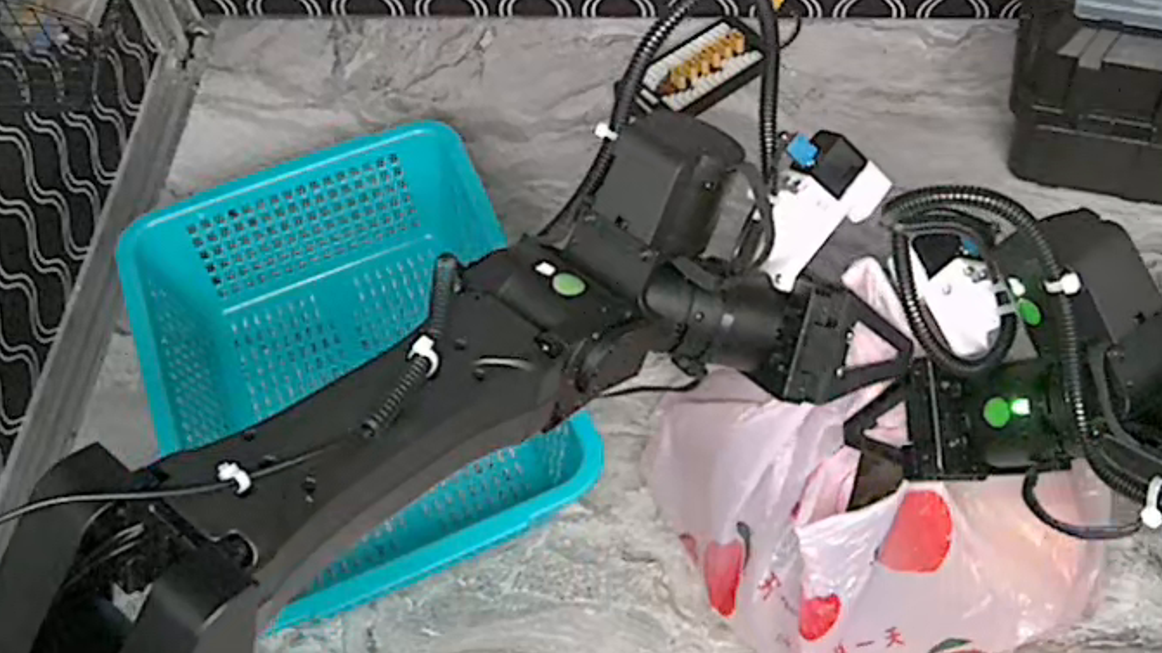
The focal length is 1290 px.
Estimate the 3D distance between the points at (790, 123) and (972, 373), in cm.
50.3
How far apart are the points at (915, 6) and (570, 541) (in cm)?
62.3
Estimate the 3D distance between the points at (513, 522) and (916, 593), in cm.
25.4
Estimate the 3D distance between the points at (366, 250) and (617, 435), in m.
0.265
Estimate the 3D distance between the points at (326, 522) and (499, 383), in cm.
9.7
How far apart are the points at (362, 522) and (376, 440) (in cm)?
3.4
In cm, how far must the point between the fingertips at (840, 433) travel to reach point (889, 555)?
8.0
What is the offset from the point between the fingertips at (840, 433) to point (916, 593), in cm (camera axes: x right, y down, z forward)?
4.6, 9.7, -0.2
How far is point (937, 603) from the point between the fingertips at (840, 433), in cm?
11.4
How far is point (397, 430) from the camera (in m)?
0.522
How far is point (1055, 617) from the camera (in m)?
0.813
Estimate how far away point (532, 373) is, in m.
0.575
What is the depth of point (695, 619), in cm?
88.2
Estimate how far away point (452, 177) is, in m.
1.004
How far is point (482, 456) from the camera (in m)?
0.577
